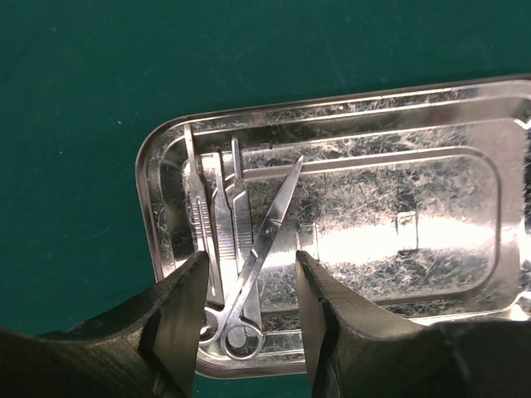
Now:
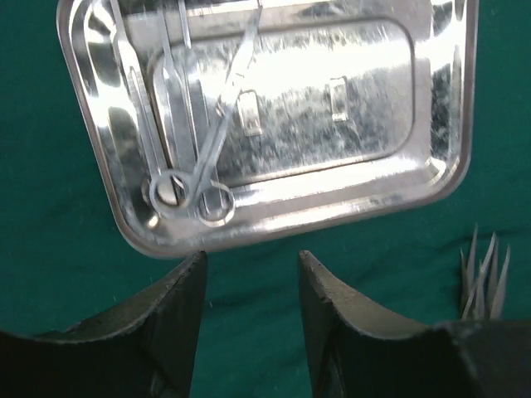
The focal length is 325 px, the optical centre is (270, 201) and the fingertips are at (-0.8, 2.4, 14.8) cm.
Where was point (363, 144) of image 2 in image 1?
[433, 280]
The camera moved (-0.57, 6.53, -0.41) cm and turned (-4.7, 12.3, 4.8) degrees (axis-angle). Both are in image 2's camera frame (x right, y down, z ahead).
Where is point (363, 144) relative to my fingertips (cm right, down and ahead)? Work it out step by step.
Match in image 1: (433, 280)
Lens distortion: small
Corrected for the turn = (433, 280) rotated by (4.7, -12.3, -4.8) degrees = (356, 237)
Shift in y = 237 - 144 = 93 px
Pixels from centre = 237 - 201 = 36 px
Depth = (focal length × move down - pixels from centre × move ahead) / shift = (325 × 6.53 - 36 × (-0.41)) / 93 = (2122.25 - (-14.76)) / 93 = 2137.01 / 93 = 23.0 cm
Right of the camera = (x - centre x) × depth / focal length = (363 - 270) × 23.0 / 325 = 6.6 cm
Down from the camera = (y - centre y) × depth / focal length = (144 - 201) × 23.0 / 325 = -4.0 cm
From the fingertips = (right, down, depth) - fingertips = (6.6, -4.0, 23.0) - (-0.8, 2.4, 14.8) = (7.4, -6.4, 8.2) cm
Between the fingers? no
